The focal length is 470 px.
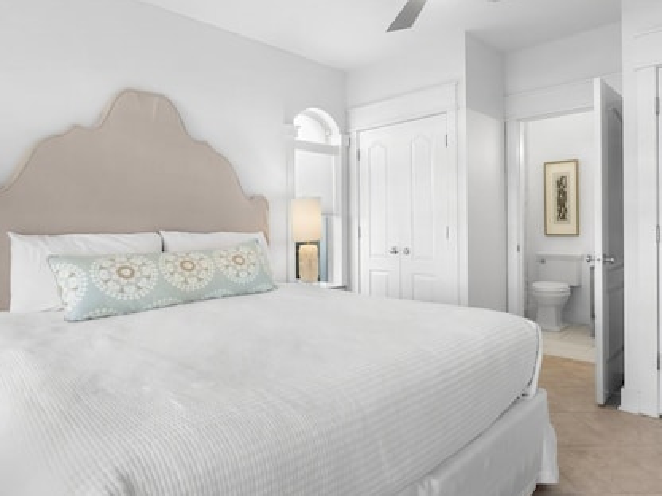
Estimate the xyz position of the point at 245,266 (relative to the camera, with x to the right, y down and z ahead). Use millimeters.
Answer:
(-509, 105, 2784)

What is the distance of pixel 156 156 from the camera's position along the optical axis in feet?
10.1

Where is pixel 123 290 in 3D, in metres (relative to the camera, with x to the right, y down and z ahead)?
(-0.99, 0.20, 2.21)

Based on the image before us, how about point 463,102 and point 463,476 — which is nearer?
point 463,476

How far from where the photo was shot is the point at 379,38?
3799 mm

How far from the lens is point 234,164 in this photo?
365 cm

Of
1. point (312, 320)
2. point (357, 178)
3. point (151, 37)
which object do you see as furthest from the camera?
point (357, 178)

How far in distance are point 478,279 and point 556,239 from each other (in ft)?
7.66

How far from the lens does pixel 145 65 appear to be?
3087 mm

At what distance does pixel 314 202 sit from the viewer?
12.6 feet

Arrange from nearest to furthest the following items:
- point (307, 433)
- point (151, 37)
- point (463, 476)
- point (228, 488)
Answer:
point (228, 488) < point (307, 433) < point (463, 476) < point (151, 37)

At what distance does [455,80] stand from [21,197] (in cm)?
318

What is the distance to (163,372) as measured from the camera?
135 centimetres

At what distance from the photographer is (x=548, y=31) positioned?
12.3ft

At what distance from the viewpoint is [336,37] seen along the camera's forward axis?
12.2ft

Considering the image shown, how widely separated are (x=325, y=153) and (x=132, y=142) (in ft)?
6.56

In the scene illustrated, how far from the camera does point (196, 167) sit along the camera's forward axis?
329cm

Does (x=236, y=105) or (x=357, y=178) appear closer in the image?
(x=236, y=105)

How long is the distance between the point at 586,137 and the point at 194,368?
5.49 meters

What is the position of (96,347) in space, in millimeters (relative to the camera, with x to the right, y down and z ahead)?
(-818, 344, 1617)

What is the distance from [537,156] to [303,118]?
3.10m

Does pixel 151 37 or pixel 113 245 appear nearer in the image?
pixel 113 245

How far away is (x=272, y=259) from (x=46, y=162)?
1.86 meters
